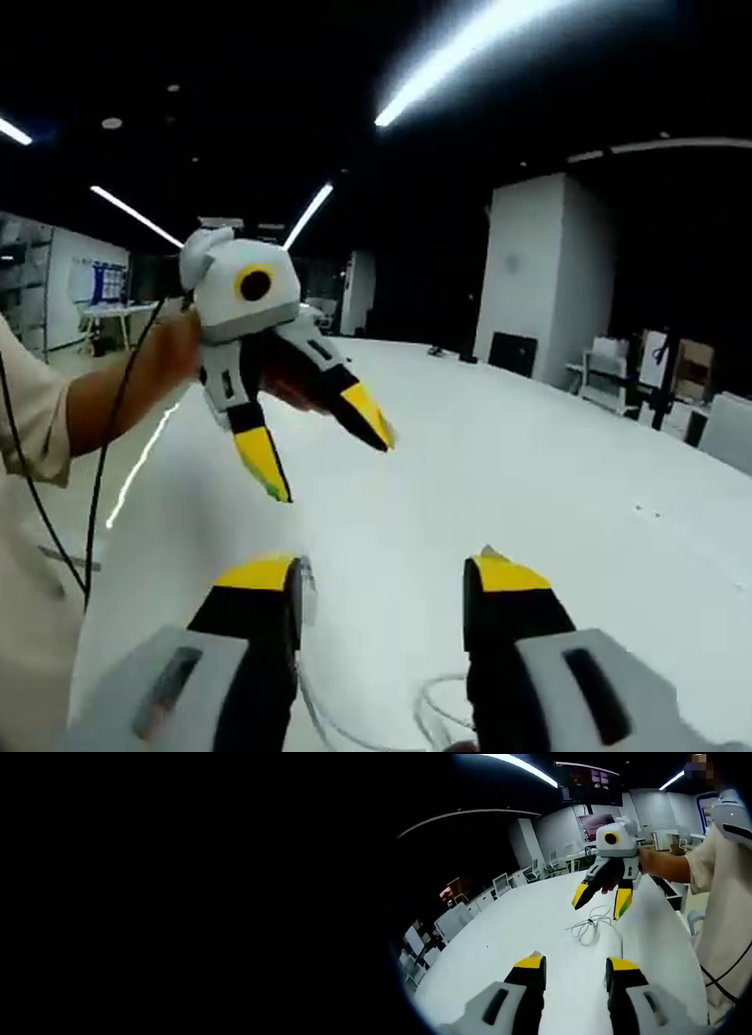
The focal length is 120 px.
what is distance of the white round table located at (523,929) to the camera About 40.3 cm from the camera.
Give the depth of the surface at (555,871) relative to the camera. It's about 421.5 cm away.
camera to the surface at (615,943) distance pls Approximately 23.9 cm.
I need the actual distance from the surface at (615,943) to the white round table located at (523,929), not the on-screen one. 31.3 cm or so.
